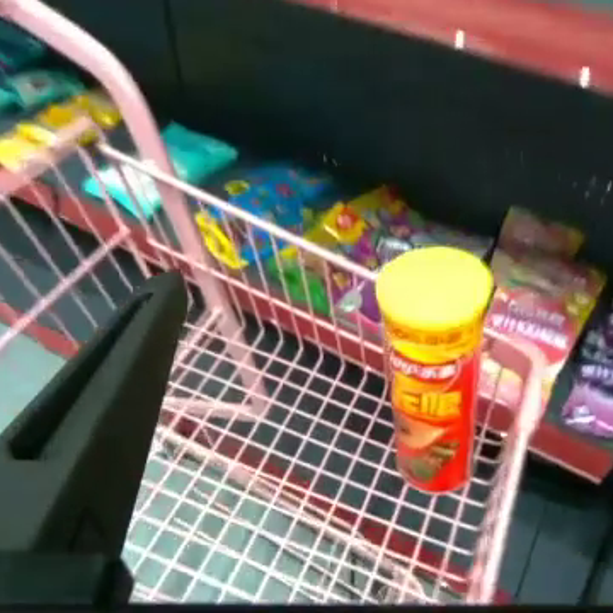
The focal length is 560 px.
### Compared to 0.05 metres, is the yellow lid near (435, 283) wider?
yes

